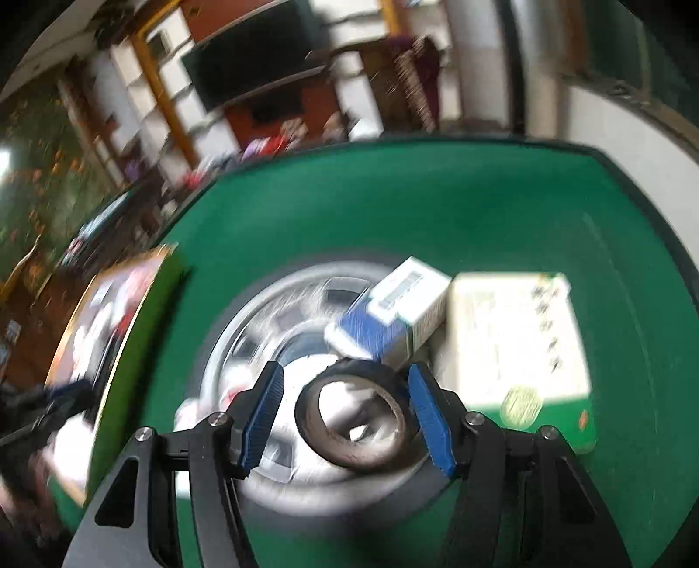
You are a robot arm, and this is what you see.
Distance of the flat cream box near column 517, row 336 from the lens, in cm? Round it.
About 11 cm.

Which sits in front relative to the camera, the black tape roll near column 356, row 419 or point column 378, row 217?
The black tape roll near column 356, row 419 is in front.

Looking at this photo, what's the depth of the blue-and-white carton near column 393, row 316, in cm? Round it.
The blue-and-white carton near column 393, row 316 sits about 15 cm away.

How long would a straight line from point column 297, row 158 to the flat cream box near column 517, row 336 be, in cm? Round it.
They're about 50 cm apart.

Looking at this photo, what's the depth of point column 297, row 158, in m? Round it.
It's roughly 0.48 m from the lens.

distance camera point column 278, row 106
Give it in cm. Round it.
Maybe 179 cm.

